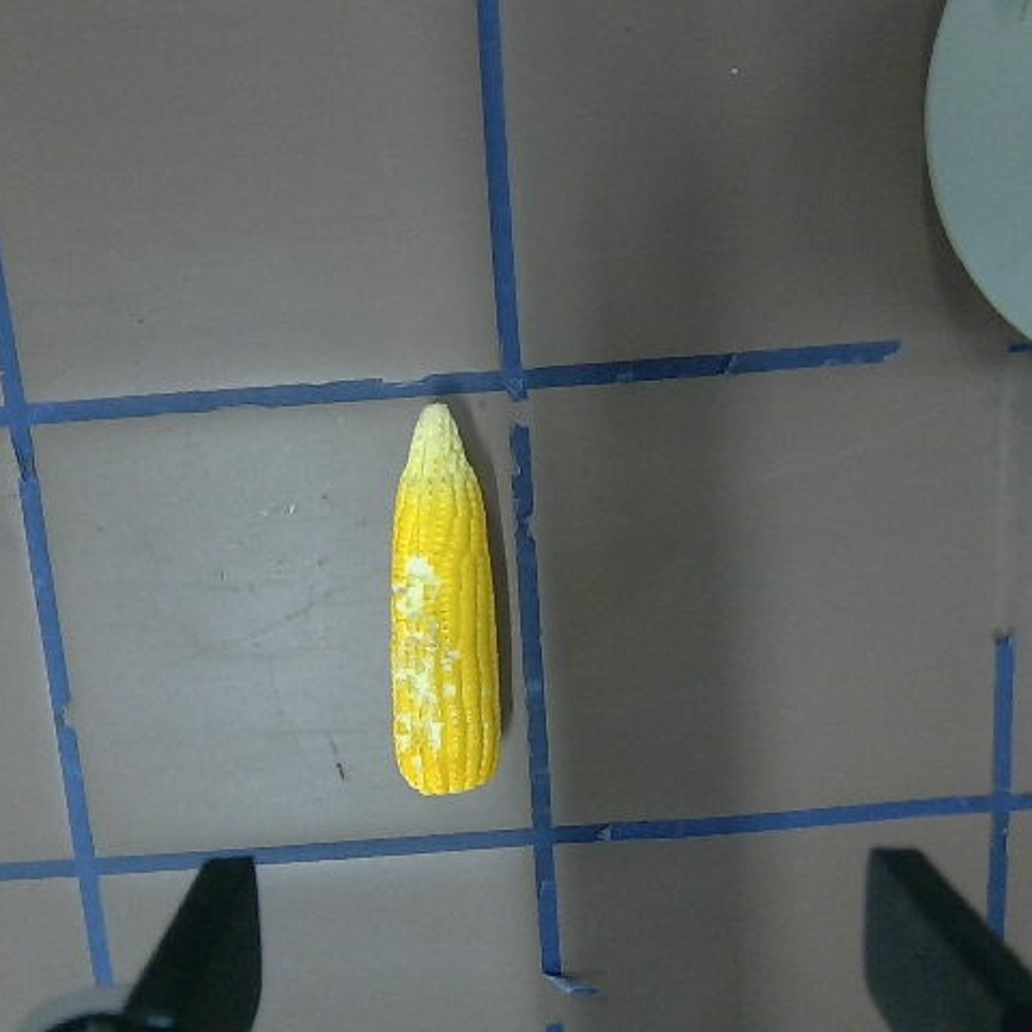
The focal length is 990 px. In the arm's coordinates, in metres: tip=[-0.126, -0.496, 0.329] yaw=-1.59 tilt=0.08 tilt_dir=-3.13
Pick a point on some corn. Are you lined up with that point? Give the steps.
Corn: at (443, 656)
Spot straight below the gripper: (500, 507)
Offset right in the image ≈ -0.028 m
Offset up in the image ≈ -0.064 m
Image right, in the arm's axes = (cos(yaw), sin(yaw)) = (cos(-1.59), sin(-1.59)) = (-0.019, -1.000)
Image up, in the arm's axes = (-sin(yaw), cos(yaw)) = (1.000, -0.019)
Move = offset right × image right + offset up × image up = -0.028 × (-0.019, -1.000) + (-0.064) × (1.000, -0.019) = (-0.063, 0.029) m
New position = tip + move = (-0.126, -0.496) + (-0.063, 0.029) = (-0.189, -0.467) m
Distance to move = √((-0.063)² + 0.029²) = 0.069 m
Lined up (within 0.02 m)? 0.069 ≥ 0.02, so no
